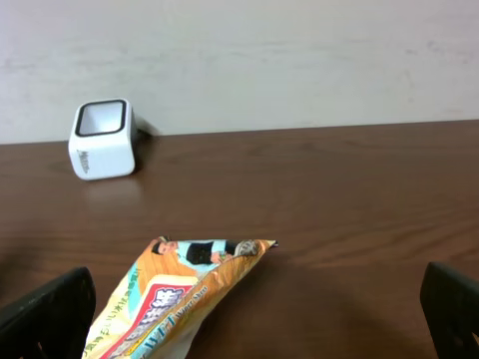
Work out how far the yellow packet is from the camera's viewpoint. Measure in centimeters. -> 25.3
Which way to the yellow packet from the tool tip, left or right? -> left
